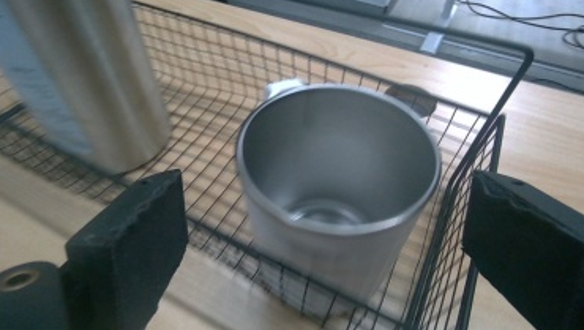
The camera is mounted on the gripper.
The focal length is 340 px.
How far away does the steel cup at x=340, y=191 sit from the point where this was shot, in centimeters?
Around 23.2 cm.
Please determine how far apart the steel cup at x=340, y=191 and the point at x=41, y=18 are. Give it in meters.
Around 0.192 m.
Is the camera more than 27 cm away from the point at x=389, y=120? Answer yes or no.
no
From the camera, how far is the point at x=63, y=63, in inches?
Depth: 7.5 in.
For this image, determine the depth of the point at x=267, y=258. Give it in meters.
Somewhere near 0.147 m.
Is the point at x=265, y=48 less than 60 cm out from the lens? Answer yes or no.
yes
